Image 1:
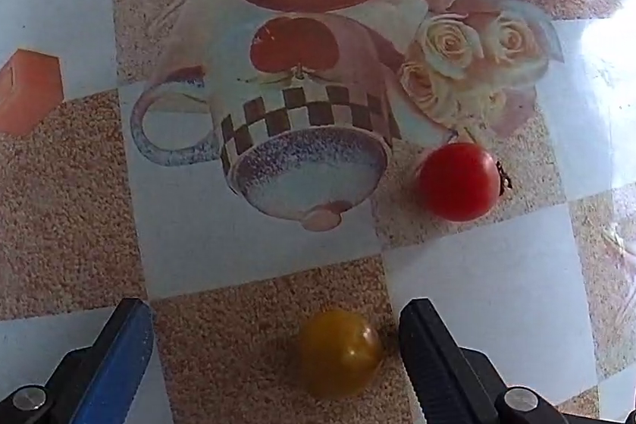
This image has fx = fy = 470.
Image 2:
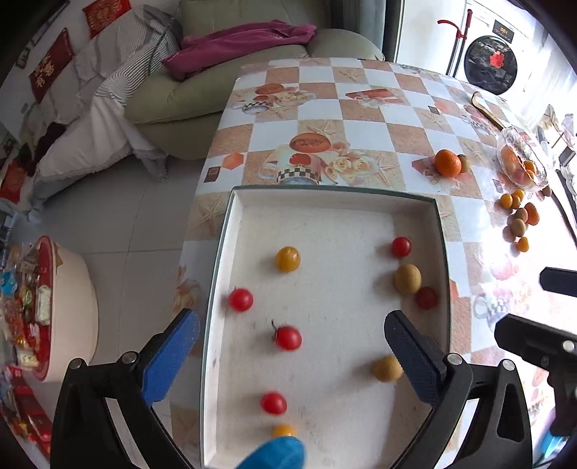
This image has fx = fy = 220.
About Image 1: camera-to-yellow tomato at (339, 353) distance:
4.1 inches
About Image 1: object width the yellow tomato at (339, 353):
0.9 inches
